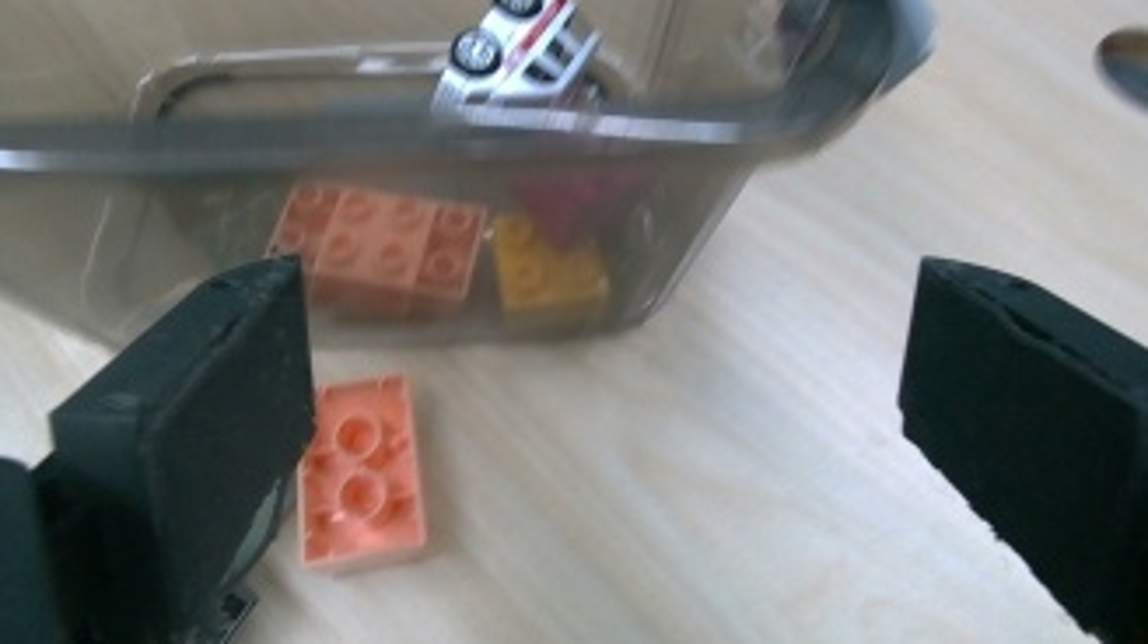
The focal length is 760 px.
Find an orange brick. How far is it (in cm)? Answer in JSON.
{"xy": [358, 491], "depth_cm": 20.4}
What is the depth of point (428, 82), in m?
0.296
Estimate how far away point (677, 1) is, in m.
0.251
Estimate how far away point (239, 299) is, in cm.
8.3
